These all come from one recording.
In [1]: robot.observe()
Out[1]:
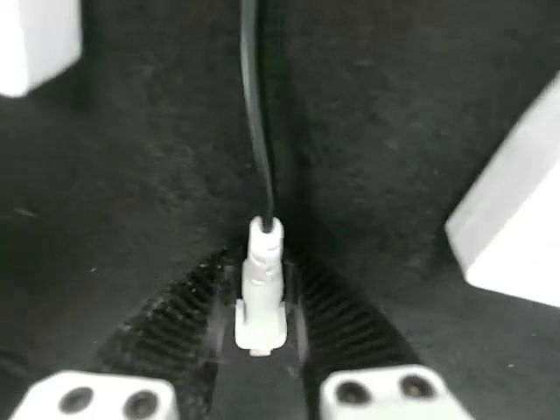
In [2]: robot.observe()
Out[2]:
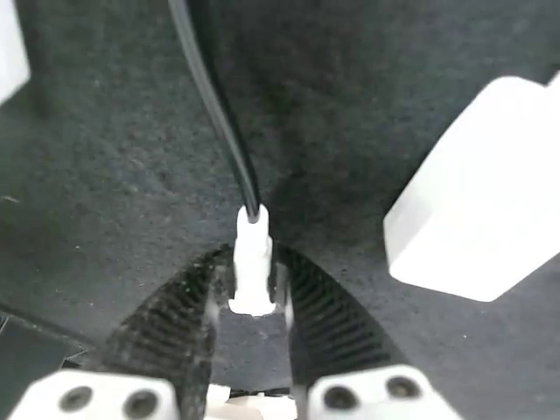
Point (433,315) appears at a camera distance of 15.5 cm.
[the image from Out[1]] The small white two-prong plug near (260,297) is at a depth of 11.7 cm.
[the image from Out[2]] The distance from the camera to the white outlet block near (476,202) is 8.1 cm.
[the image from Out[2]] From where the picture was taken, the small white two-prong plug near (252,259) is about 11.5 cm away.
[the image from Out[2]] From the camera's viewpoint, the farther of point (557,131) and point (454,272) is point (454,272).
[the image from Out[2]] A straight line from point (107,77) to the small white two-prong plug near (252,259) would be 6.0 cm long.
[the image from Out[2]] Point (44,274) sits 16.1 cm from the camera.
